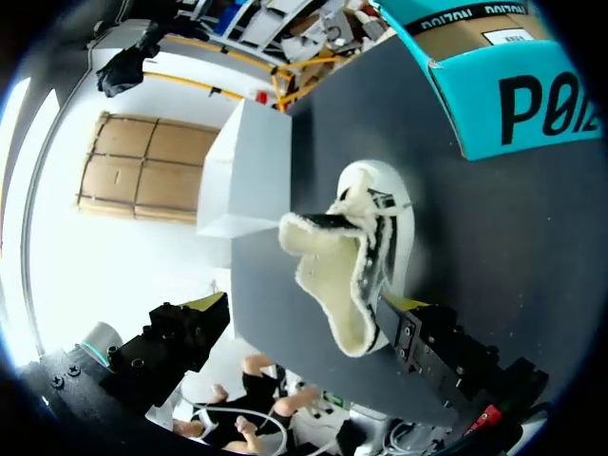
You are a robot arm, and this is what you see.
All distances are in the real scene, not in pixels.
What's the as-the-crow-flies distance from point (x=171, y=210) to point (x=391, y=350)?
roughly 56.4 inches
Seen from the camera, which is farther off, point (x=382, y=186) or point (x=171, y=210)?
point (x=171, y=210)
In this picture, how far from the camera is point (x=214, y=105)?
roughly 57.5 inches
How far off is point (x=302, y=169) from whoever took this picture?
roughly 16.4 inches
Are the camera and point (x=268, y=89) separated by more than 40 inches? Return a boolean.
true
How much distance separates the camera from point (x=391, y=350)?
roughly 8.6 inches
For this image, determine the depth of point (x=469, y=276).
roughly 6.3 inches
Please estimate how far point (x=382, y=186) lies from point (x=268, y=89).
roughly 86.8 inches
